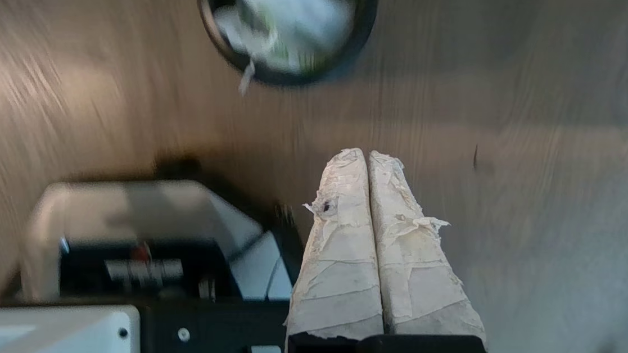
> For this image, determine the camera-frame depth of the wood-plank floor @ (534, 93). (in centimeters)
74.9 centimeters
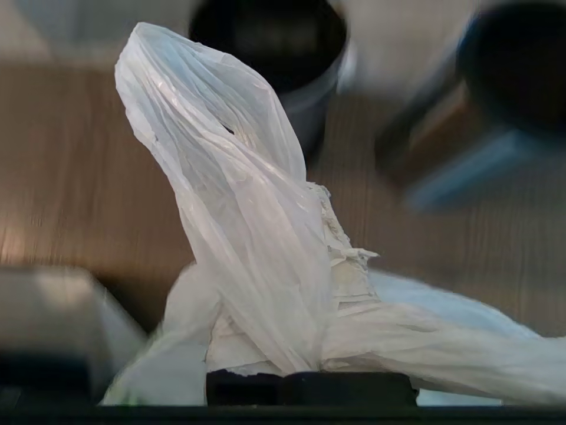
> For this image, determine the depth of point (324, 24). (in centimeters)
51.2 centimeters
